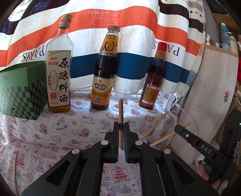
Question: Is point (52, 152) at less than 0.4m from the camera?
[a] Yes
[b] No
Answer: a

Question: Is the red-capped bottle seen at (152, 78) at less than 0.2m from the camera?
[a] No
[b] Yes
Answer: a

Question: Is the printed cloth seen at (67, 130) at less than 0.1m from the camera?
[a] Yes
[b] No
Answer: b

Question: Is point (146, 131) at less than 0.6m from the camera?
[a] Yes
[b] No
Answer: a

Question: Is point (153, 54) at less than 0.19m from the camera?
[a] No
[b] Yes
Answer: a

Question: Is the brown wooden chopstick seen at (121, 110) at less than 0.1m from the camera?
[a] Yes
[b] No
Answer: b

